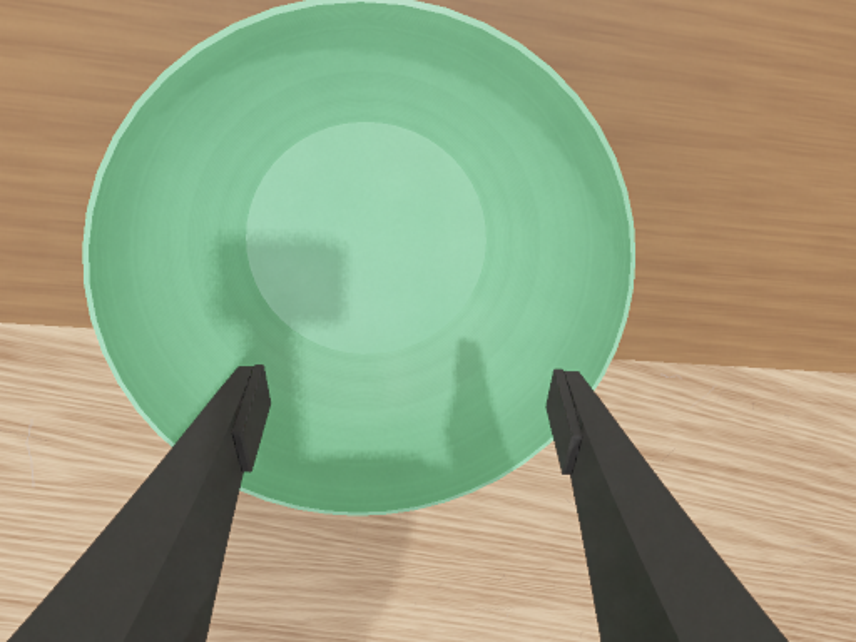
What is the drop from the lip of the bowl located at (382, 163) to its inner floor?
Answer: 0.053 m
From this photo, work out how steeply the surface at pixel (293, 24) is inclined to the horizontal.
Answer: 78 degrees
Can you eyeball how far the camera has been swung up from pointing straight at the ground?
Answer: 25 degrees
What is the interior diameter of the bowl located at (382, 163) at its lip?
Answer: 0.141 m
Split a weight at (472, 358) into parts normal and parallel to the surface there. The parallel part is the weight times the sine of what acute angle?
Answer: 49 degrees
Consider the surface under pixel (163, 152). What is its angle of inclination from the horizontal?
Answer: 66 degrees
